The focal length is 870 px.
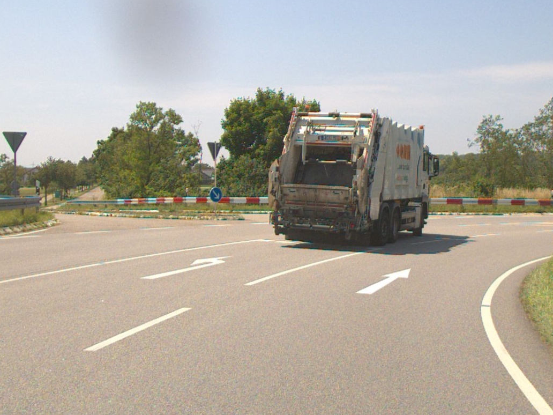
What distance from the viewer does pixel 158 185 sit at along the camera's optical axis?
7031 cm

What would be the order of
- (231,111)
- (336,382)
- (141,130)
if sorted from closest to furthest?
(336,382) → (231,111) → (141,130)

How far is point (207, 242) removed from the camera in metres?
23.1

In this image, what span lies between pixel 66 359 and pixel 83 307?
327cm

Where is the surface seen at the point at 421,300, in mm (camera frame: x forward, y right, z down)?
(12621, 2129, 1297)

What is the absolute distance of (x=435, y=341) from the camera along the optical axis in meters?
8.96

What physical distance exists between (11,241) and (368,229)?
899 cm

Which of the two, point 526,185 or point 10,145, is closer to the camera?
point 10,145

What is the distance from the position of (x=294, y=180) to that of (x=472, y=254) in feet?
16.9

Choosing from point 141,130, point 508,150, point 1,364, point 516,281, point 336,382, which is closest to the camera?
point 336,382

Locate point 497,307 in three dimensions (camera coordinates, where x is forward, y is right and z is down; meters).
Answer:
(11.94, 3.07, 1.33)

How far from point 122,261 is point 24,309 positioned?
6.22 metres

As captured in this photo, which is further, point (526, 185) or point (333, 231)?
point (526, 185)

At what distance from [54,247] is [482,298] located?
10.7m

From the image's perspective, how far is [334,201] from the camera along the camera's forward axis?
73.0 feet

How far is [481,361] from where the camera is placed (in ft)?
26.3

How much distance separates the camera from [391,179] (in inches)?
983

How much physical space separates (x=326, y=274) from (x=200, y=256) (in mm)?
3968

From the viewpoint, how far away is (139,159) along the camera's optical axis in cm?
7597

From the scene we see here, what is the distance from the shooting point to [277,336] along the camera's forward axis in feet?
30.0

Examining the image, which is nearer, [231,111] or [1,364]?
[1,364]

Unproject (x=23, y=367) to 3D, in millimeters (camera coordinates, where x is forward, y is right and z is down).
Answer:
(7396, -2124, 1280)

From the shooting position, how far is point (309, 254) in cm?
2034
